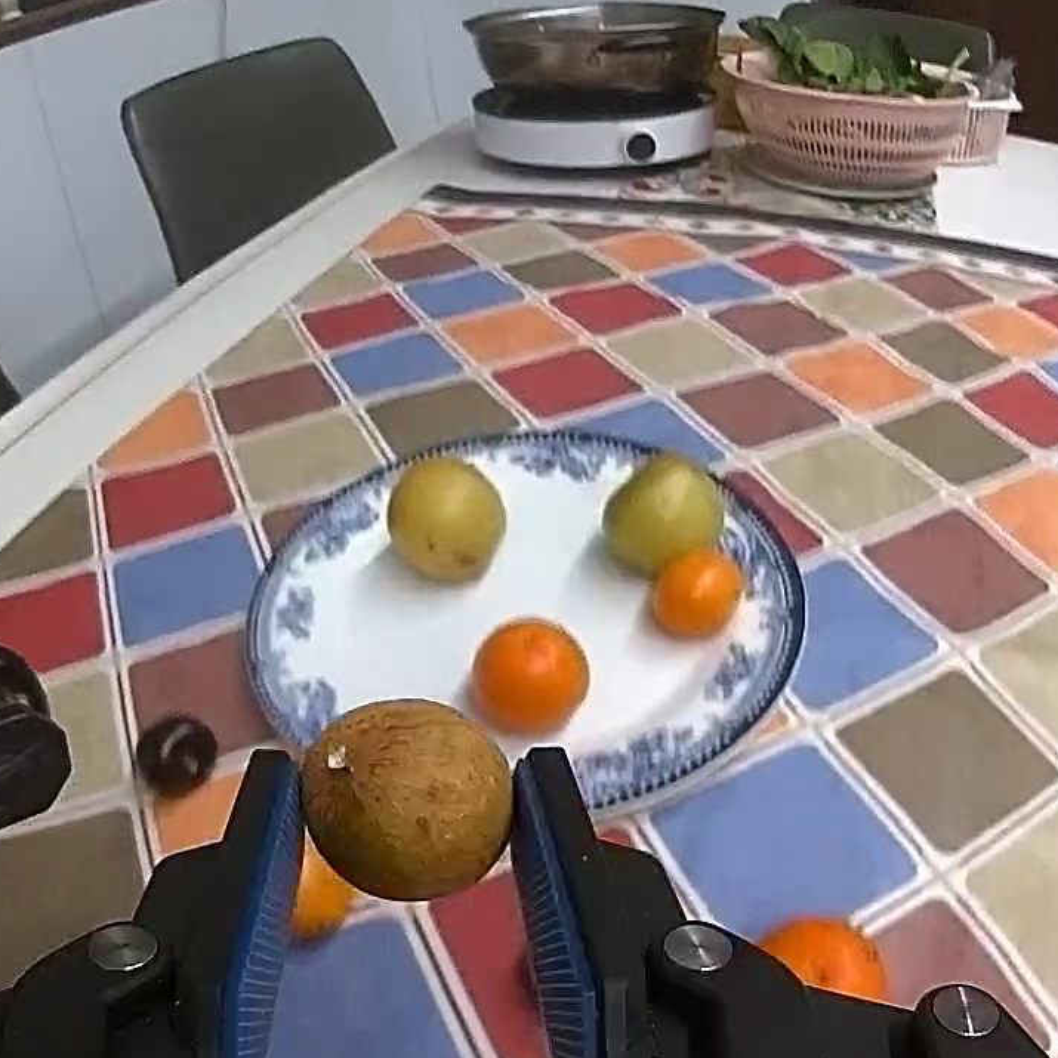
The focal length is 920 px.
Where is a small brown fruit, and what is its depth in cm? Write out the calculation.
Position in the image: (404, 790)
Opposite edges: (302, 800), (511, 800)
Apparent size = 511 - 302 = 209 px
Physical size: about 2.7 cm
Depth = focal length * physical size / apparent size = 920 * 2.7 / 209 = 11.9 cm
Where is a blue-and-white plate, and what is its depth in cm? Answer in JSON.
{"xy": [346, 631], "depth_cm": 36.1}
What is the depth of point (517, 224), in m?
0.72
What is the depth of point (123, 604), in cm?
40.1
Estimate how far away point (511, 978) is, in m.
0.24
